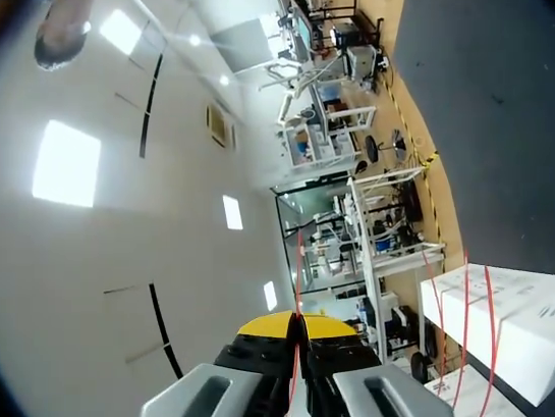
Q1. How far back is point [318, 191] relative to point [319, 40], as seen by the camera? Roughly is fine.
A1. 2.3 m

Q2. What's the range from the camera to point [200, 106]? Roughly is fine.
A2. 3.2 m

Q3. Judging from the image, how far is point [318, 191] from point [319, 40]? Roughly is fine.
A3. 4.0 m

